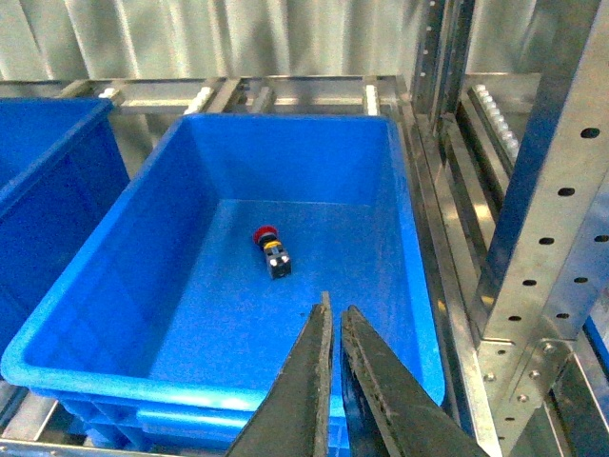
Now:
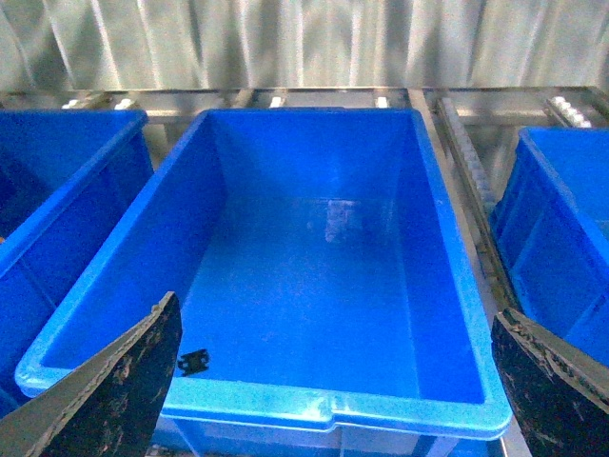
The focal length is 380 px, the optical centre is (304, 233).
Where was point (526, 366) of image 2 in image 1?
on the gripper
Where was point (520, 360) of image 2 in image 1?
on the gripper
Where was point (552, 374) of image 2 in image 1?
on the gripper
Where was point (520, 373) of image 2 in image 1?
on the gripper
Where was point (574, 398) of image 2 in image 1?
on the gripper
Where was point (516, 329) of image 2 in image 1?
on the gripper
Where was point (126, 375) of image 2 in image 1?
on the gripper
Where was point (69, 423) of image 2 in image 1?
on the gripper
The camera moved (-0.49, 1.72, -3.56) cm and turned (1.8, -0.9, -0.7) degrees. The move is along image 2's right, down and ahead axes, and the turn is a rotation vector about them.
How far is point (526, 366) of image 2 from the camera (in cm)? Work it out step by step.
Match in image 1: it moves with the camera, so can't triangulate
Depth by eye ≈ 8.4 cm
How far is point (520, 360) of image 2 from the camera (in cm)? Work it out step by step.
Match in image 1: it moves with the camera, so can't triangulate
Depth by eye ≈ 8.6 cm
